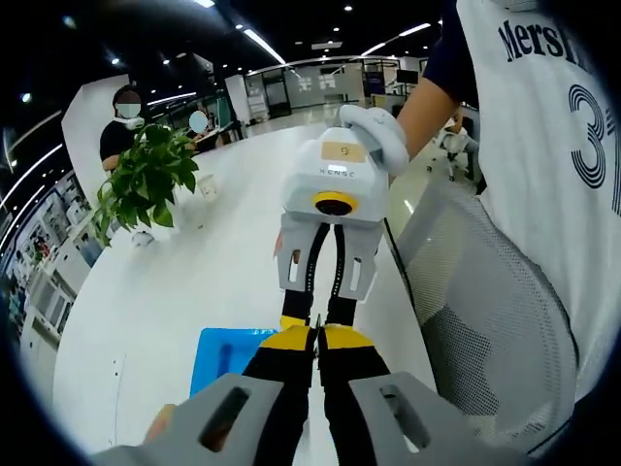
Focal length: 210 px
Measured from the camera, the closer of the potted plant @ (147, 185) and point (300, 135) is the potted plant @ (147, 185).
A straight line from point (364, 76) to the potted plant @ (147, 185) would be 6.0 m long.
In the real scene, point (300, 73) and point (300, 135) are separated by 5.1 m, point to point.
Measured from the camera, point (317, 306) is 0.3 m away.
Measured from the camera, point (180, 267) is 0.4 m away.
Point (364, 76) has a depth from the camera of 4.2 m.
